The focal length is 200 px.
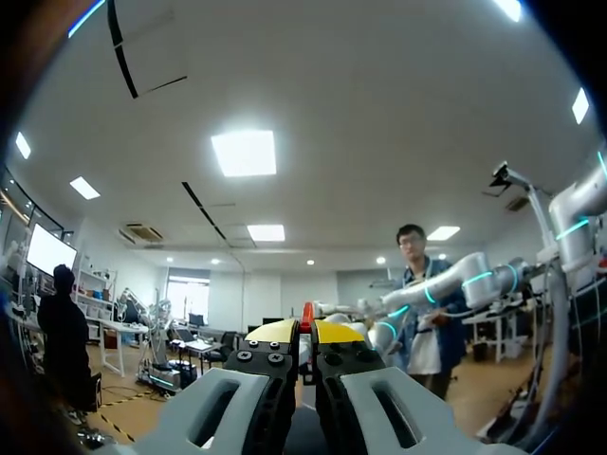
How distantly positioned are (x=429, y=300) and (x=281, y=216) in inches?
99.49

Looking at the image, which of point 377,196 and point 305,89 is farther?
point 377,196

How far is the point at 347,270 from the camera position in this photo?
528.3 cm

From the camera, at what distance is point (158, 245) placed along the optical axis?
3.652m

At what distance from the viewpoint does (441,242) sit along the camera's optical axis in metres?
4.447

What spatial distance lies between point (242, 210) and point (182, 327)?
393.7 centimetres

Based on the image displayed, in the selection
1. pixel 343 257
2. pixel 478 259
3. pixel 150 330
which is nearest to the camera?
pixel 478 259

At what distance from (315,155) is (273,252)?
254.5 cm

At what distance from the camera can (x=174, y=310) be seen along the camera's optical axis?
190.22 inches

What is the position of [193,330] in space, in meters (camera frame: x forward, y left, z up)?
(4.248, 3.046, -2.545)

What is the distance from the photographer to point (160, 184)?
1.979m

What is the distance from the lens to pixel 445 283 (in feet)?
1.967

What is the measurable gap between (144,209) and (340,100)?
3134mm

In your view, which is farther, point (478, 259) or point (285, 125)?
point (285, 125)

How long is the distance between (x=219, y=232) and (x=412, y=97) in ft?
11.237

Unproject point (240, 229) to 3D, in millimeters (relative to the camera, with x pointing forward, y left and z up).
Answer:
(3306, 1156, 78)

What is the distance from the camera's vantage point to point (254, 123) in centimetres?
148.1

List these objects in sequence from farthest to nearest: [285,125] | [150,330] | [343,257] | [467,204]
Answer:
[343,257], [467,204], [150,330], [285,125]

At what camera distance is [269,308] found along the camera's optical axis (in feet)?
16.260

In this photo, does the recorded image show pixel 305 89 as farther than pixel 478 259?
Yes

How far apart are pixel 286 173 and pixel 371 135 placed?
0.987 meters

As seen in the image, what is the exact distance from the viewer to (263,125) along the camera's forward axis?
4.948 ft

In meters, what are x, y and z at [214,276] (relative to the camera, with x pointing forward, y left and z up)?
(5.295, 2.698, -1.215)
